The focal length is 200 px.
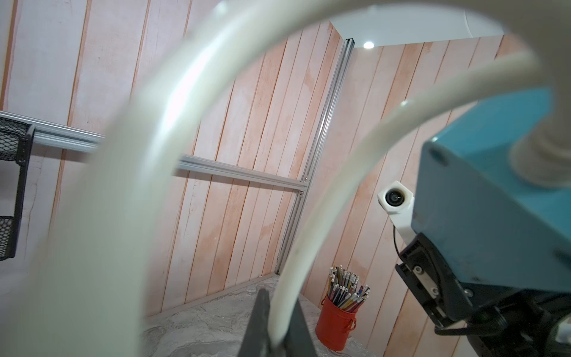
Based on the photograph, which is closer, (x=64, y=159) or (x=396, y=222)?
(x=396, y=222)

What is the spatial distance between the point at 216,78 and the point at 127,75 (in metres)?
0.437

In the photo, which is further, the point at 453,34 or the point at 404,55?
the point at 404,55

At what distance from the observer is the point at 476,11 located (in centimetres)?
6.0

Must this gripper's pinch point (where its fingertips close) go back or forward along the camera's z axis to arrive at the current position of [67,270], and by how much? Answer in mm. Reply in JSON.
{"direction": "back", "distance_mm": 62}

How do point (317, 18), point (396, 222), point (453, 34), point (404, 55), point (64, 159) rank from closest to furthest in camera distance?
point (317, 18)
point (396, 222)
point (64, 159)
point (453, 34)
point (404, 55)

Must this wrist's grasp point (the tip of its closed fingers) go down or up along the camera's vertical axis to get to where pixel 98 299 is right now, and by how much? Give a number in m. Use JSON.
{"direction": "up", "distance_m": 0.031}

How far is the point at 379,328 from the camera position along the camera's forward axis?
65.3 cm

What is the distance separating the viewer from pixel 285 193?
2.598ft

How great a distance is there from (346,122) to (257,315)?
31.83 inches

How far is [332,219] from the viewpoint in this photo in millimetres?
61

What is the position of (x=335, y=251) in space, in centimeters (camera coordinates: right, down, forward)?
(21.1, 24.9, 77.2)

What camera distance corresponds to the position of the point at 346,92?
2.604 ft

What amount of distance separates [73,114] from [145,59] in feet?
0.488

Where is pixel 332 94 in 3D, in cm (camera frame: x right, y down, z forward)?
(20.9, -32.9, 79.8)

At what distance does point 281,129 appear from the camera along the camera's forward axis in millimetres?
690

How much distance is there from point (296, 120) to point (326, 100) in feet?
0.578

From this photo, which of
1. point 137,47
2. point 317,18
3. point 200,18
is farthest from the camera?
point 200,18

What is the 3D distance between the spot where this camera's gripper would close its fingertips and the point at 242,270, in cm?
69.4

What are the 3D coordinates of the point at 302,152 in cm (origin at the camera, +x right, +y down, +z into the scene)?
(9.0, -11.4, 80.5)

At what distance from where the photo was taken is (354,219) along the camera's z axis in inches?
29.24

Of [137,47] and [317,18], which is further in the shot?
[137,47]

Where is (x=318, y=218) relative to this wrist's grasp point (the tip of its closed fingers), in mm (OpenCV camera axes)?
(12, -40, -34)

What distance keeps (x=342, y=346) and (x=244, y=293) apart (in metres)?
0.323

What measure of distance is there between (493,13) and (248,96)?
0.563m

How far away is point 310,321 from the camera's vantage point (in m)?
0.640

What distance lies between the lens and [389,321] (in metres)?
0.639
